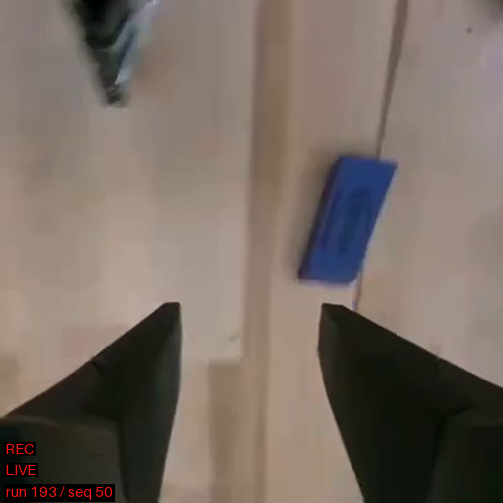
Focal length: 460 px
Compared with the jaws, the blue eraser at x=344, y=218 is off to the right.
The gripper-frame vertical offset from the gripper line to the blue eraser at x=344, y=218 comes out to 1.1 cm up.
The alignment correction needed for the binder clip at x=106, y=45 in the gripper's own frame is 3.6 cm to the left and 6.3 cm up.
